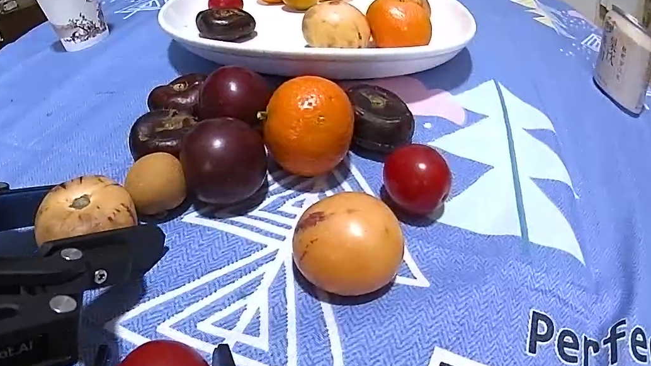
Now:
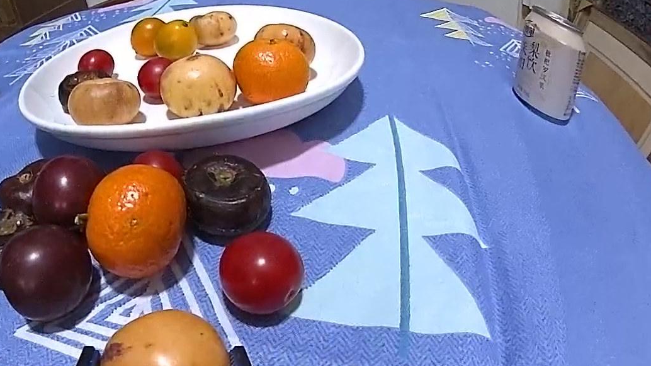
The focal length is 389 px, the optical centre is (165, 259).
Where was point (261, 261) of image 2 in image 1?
[422, 166]
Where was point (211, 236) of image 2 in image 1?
[366, 150]
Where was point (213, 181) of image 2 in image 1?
[369, 103]
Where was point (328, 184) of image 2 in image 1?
[454, 125]
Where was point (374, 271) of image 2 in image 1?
[497, 196]
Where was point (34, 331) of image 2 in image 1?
[204, 216]
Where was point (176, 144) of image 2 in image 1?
[328, 72]
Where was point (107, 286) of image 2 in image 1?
[274, 183]
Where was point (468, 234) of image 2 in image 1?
[564, 182]
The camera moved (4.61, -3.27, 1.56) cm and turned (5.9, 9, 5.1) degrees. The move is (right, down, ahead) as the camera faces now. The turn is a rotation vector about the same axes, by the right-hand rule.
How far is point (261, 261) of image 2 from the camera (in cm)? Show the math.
Same point in image 1: (422, 166)
Lens distortion: too large to triangulate
Depth ≈ 12.8 cm
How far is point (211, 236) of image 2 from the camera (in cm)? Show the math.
Same point in image 1: (366, 150)
Lens distortion: too large to triangulate
Depth ≈ 17.5 cm
